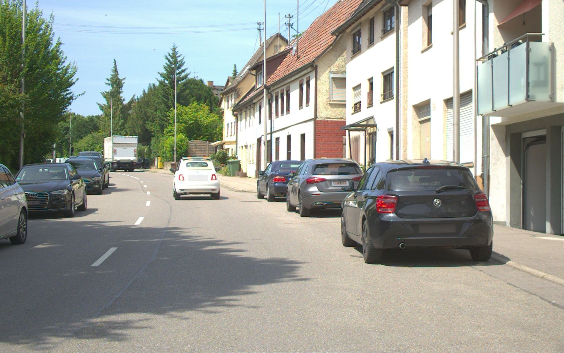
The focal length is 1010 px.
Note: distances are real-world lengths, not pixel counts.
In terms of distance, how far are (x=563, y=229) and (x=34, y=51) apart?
2722 centimetres

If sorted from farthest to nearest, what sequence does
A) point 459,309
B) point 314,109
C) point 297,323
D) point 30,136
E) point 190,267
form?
point 314,109 → point 30,136 → point 190,267 → point 459,309 → point 297,323

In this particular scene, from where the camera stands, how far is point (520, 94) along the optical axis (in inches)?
778

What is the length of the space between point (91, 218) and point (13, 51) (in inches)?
680

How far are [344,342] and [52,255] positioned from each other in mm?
8931

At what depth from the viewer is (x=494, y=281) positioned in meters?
12.1

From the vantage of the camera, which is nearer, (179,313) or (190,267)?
(179,313)

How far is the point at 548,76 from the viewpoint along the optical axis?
733 inches

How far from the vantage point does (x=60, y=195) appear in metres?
26.6

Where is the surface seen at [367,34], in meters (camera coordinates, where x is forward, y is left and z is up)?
(41.51, -3.59, 5.65)

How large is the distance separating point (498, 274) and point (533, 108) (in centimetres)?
780

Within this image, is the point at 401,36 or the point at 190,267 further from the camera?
the point at 401,36

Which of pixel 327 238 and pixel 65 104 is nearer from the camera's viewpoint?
pixel 327 238

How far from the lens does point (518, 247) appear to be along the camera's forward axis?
16.3 m

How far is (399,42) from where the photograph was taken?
35.2m

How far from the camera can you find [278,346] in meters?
8.21

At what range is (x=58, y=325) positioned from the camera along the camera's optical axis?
9329 millimetres

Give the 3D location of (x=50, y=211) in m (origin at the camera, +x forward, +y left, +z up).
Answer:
(26.57, 6.05, -1.00)

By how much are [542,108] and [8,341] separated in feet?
45.0

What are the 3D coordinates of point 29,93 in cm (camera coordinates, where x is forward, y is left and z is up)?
(4016, 1001, 313)

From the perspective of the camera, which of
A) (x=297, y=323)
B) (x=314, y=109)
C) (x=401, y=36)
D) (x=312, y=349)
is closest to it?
(x=312, y=349)

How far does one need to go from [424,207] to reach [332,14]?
45298 mm

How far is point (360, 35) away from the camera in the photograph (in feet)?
138
